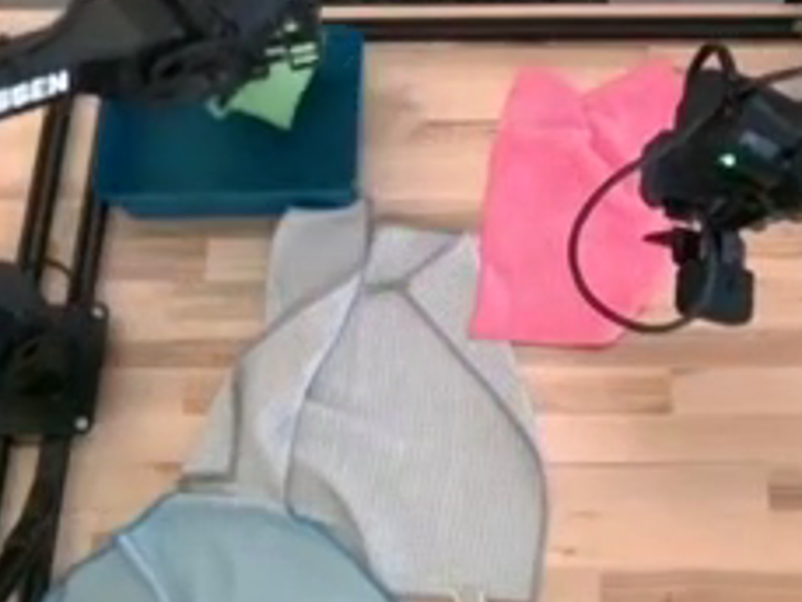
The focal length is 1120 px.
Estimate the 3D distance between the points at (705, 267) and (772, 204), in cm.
6.8
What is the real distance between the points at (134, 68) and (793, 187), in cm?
45.4
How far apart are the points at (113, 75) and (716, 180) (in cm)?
42.1
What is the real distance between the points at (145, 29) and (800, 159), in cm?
44.7
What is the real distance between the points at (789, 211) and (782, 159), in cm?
7.0
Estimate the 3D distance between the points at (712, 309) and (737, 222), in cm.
6.5
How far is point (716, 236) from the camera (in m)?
0.819
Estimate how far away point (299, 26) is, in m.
0.942
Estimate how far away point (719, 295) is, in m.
0.797
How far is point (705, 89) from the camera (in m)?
0.717
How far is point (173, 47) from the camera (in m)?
0.776
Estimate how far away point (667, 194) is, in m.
0.767
